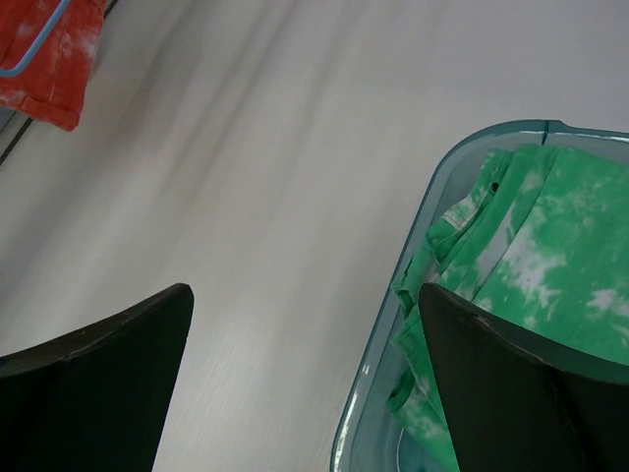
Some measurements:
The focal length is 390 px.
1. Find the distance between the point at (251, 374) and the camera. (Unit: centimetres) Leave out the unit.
40
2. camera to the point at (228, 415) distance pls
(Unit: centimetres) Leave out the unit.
39
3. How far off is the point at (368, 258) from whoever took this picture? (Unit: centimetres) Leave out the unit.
41
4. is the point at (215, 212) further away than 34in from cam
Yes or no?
No.
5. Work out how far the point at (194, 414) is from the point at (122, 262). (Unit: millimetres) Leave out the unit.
231
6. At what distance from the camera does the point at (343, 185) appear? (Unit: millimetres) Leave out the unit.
455
